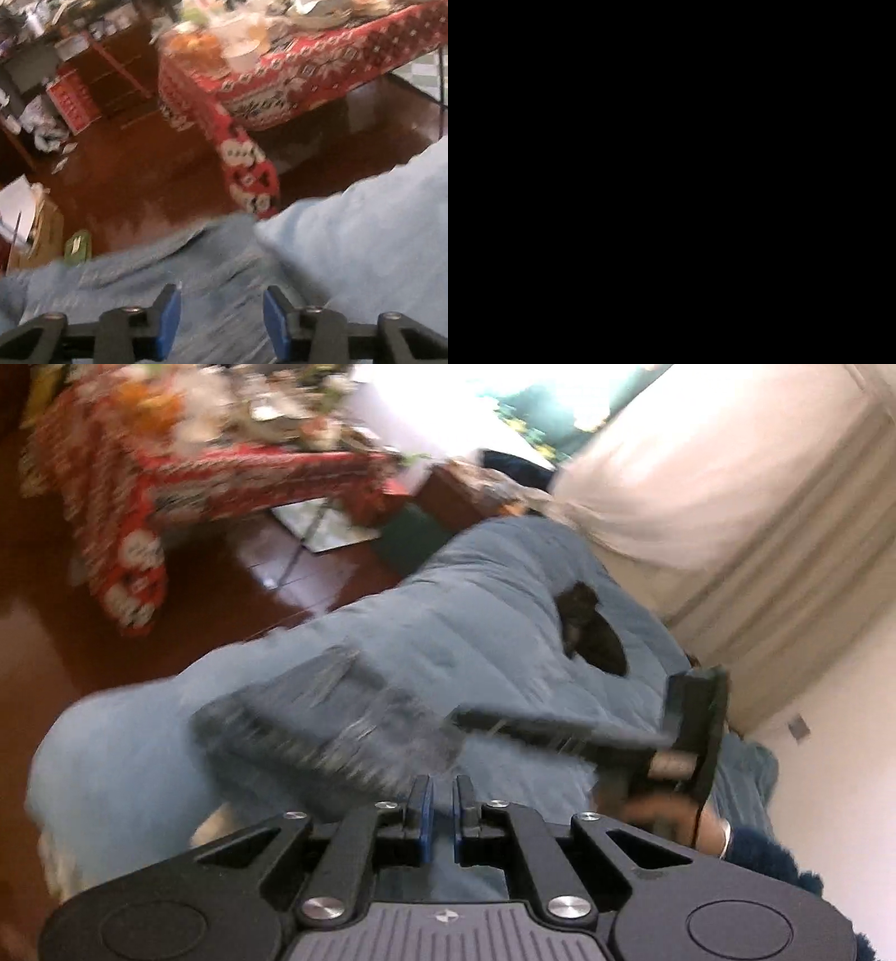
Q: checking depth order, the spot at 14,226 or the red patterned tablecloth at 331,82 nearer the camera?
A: red patterned tablecloth at 331,82
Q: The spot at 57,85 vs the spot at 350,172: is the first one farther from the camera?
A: Yes.
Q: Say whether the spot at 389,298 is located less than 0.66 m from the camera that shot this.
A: Yes.
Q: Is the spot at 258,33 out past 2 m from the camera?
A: No.
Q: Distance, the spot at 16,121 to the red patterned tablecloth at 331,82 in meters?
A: 2.15
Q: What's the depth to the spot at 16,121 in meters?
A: 2.22
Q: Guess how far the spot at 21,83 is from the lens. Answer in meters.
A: 2.19
